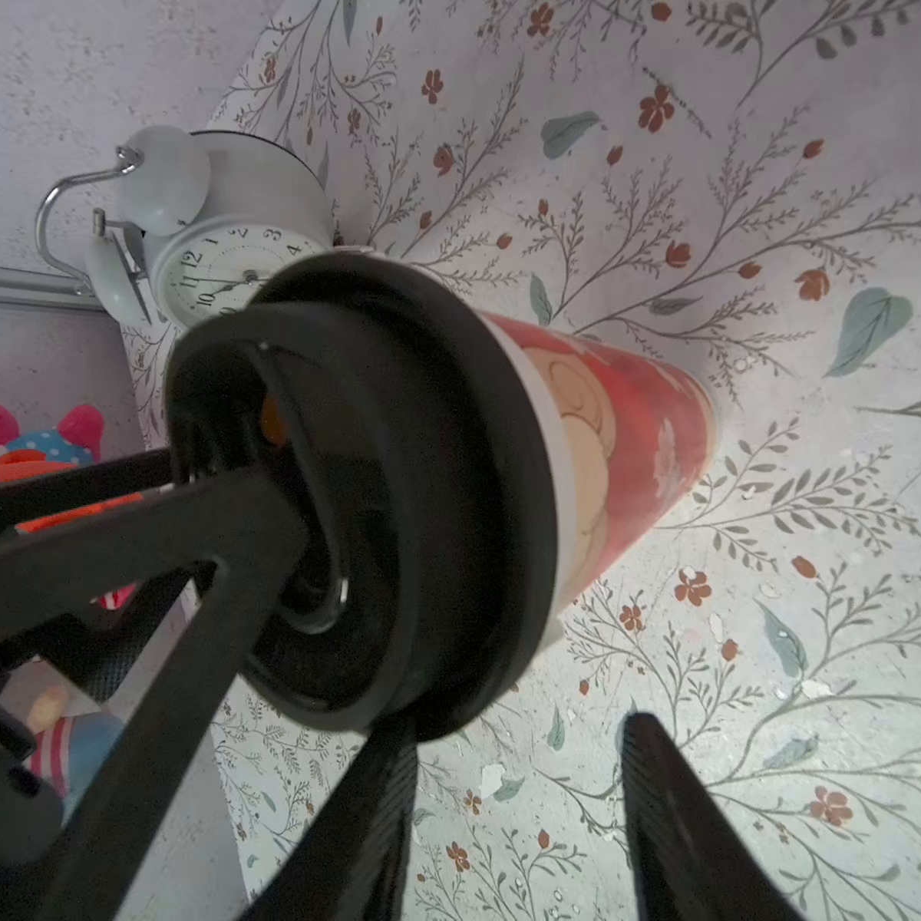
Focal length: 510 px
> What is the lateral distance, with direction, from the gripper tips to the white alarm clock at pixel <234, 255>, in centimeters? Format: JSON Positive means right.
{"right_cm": -16.5}
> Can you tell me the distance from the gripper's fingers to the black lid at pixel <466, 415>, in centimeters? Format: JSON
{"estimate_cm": 5.8}
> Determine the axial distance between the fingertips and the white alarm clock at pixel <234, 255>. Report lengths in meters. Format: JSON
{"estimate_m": 0.244}
